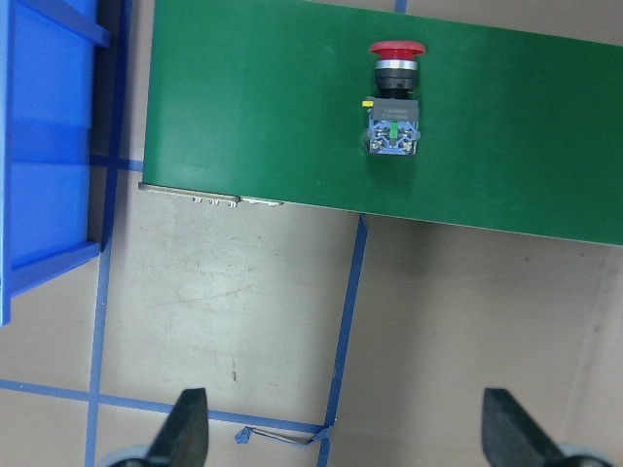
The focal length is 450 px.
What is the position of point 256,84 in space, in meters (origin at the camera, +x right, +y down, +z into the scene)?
(-0.043, -0.114, 0.341)

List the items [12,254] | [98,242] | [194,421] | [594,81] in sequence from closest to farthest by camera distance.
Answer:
1. [194,421]
2. [12,254]
3. [594,81]
4. [98,242]

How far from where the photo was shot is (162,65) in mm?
338

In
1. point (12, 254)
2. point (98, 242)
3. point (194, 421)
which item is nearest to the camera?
point (194, 421)

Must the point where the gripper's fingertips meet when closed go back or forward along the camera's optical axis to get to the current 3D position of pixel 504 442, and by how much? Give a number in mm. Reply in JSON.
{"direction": "back", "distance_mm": 32}

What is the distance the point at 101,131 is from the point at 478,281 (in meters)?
0.38

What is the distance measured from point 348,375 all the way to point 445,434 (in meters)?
0.12

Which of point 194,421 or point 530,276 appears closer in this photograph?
point 194,421

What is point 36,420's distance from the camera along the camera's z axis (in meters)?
0.46

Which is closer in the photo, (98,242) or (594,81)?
(594,81)

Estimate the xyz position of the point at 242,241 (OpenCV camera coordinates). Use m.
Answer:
(-0.068, 0.006, 0.429)

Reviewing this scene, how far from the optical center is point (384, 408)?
45.6 centimetres

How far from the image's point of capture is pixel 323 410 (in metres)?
0.46

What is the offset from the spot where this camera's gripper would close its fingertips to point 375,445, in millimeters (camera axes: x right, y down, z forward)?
(50, 158, 302)

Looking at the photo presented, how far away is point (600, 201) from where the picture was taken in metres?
0.35

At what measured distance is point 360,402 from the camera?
45.5cm

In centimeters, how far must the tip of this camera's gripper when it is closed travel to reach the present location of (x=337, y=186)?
21.3

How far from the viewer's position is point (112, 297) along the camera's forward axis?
439 millimetres

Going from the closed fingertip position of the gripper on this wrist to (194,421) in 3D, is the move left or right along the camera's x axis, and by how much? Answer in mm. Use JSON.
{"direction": "left", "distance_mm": 47}

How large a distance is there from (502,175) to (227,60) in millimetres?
228

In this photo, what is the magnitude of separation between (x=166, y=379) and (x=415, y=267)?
27.0cm

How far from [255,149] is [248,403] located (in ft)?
0.85

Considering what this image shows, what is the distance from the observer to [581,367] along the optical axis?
0.45 metres

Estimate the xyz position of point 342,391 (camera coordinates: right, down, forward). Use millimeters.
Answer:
(28, 157, 453)

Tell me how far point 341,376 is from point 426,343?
9.1cm

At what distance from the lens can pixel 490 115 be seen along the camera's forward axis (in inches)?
13.58

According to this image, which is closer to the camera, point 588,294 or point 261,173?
point 261,173
